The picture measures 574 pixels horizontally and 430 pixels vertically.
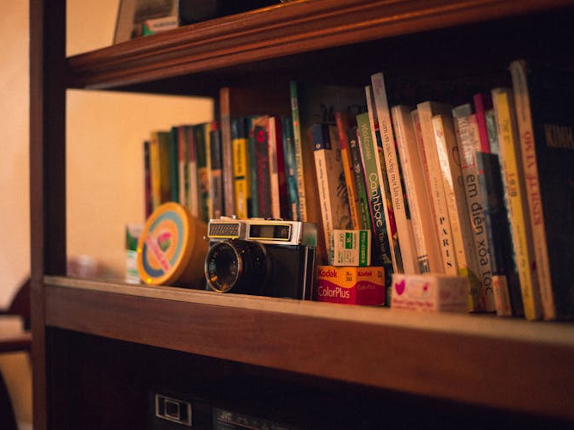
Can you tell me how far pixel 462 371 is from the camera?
1.85 feet

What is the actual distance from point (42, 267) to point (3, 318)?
159 cm

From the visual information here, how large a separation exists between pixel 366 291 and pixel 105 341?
58cm

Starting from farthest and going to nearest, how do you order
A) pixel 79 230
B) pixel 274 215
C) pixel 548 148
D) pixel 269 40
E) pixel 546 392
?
pixel 79 230 → pixel 274 215 → pixel 269 40 → pixel 548 148 → pixel 546 392

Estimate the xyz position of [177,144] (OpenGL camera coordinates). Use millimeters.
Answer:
(-219, 142, -1192)

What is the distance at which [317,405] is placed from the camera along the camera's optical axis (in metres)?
0.93

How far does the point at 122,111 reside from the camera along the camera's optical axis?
6.48ft

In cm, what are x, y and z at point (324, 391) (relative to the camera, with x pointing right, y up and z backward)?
(7, -32, -108)

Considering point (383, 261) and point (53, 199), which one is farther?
point (53, 199)

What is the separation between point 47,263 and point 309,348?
2.01 ft

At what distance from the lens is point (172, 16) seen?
1254mm

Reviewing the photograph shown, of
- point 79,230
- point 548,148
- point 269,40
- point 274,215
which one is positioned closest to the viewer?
point 548,148

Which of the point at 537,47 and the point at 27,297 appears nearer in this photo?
the point at 537,47

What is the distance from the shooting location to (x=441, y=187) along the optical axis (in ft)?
2.52

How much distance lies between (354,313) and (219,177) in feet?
1.63

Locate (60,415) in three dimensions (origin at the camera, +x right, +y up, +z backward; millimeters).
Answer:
(-410, -364, -1083)

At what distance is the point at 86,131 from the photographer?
2079mm

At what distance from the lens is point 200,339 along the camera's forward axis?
2.68ft

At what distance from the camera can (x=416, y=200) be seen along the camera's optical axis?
78 cm

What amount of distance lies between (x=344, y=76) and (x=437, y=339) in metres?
0.52

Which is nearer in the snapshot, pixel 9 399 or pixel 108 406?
pixel 108 406

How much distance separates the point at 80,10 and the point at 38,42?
1.02 m

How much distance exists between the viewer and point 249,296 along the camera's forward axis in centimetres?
78
